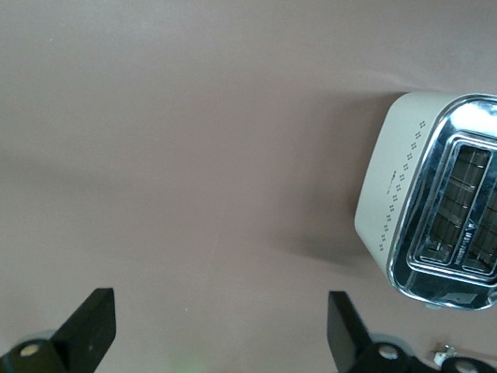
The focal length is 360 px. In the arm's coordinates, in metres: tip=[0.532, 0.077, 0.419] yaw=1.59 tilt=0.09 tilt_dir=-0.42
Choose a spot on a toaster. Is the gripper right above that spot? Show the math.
Toaster: at (448, 216)
Going straight down, the gripper lands at: (248, 153)
Gap right in the image ≈ 0.239 m
Gap up in the image ≈ -0.053 m
Image right, in the arm's axes = (cos(yaw), sin(yaw)) = (cos(1.59), sin(1.59)) = (-0.019, 1.000)
Image up, in the arm's axes = (-sin(yaw), cos(yaw)) = (-1.000, -0.019)
Move = gap right × image right + gap up × image up = 0.239 × (-0.019, 1.000) + (-0.053) × (-1.000, -0.019) = (0.048, 0.240) m
Goal = tip + move = (0.532, 0.077) + (0.048, 0.240) = (0.580, 0.317) m
Distance to move = √(0.048² + 0.240²) = 0.245 m
Lined up (within 0.02 m)? 0.245 ≥ 0.02, so no
